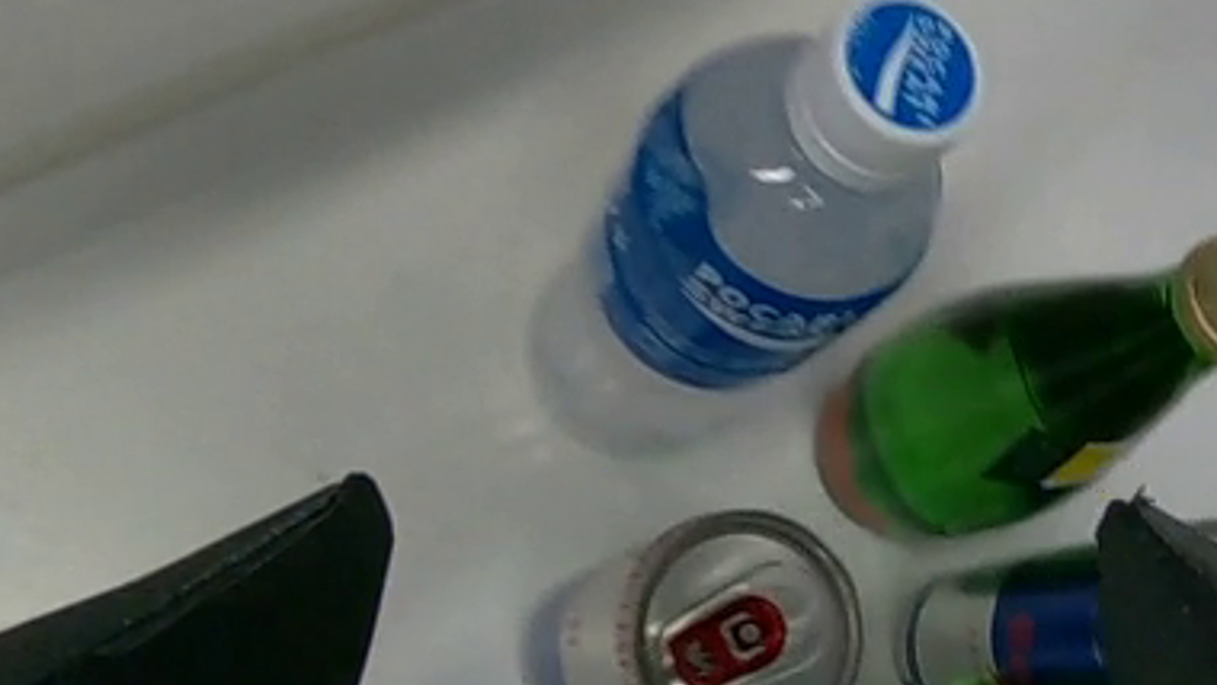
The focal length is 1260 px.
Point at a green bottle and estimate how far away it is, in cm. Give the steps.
Pixel: (1000, 404)
Endpoints: (1024, 287), (1112, 462)
Span in the image = √((1112 − 1024)² + (462 − 287)²) = 196 px
Real span ≈ 5.0 cm
Depth = focal length × real span ÷ span in the image = 1260 × 5.0 ÷ 196 = 32.1 cm
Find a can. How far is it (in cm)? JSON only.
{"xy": [709, 638], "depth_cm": 25.5}
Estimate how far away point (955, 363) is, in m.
0.334
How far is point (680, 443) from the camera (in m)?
0.402
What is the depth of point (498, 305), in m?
0.391
